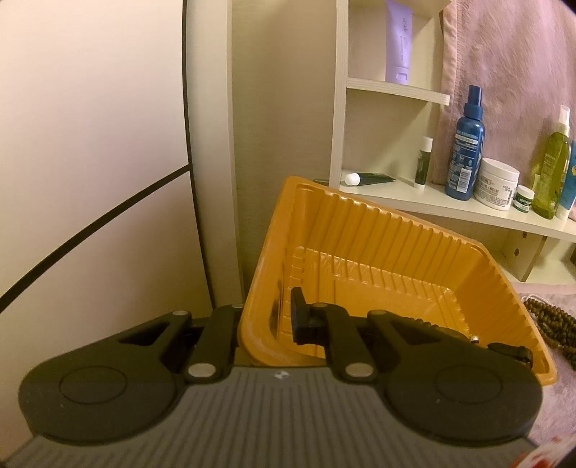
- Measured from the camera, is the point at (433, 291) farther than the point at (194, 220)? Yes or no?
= No
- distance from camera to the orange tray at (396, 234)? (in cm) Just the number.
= 27.3
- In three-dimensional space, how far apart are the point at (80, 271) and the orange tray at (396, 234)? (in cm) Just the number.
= 33.0
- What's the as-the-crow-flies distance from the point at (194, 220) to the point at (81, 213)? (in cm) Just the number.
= 21.7
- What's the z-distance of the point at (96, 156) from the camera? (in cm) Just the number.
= 21.2
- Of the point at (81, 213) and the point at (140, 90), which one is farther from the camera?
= point at (140, 90)
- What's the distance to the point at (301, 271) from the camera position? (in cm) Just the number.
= 23.7
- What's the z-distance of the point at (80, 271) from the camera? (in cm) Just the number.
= 20.7
